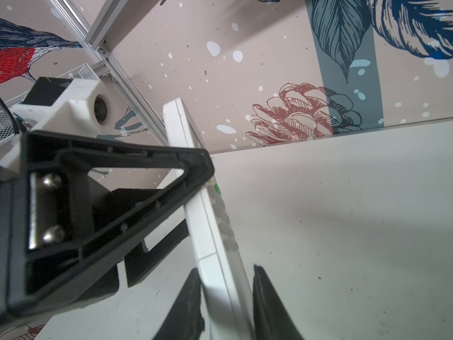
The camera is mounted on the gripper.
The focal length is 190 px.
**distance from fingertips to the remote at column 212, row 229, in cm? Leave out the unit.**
2.4

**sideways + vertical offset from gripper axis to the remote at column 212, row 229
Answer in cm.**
left 0.6; up 2.2

